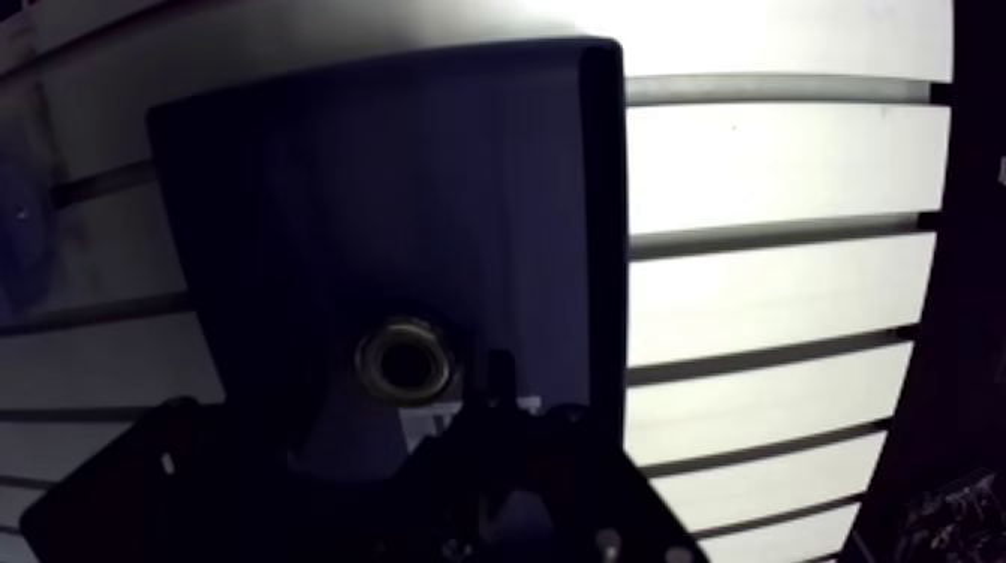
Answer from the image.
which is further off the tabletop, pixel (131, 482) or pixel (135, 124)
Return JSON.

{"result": "pixel (131, 482)"}

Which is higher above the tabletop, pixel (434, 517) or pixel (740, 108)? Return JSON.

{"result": "pixel (434, 517)"}

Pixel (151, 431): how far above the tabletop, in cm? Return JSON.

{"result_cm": 8.0}

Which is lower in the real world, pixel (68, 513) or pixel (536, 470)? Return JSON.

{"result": "pixel (536, 470)"}

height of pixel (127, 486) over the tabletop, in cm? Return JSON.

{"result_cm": 9.6}

